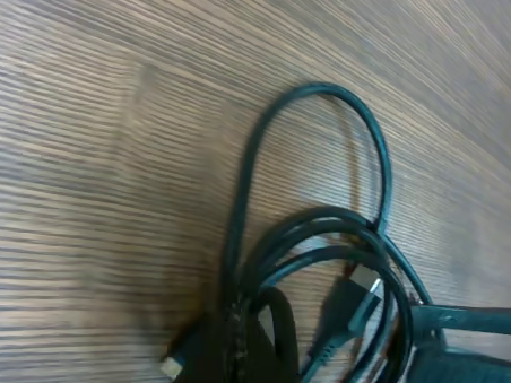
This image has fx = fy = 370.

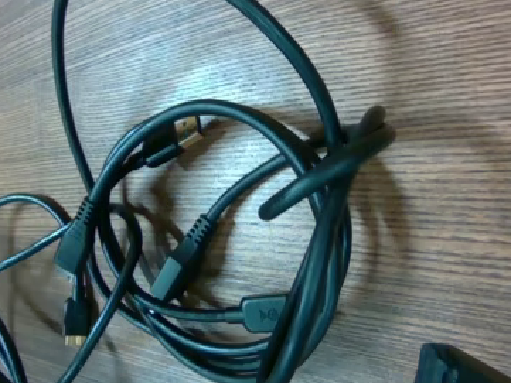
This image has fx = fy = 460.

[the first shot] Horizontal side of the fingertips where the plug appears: right
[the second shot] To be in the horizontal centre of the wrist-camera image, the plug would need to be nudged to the right.
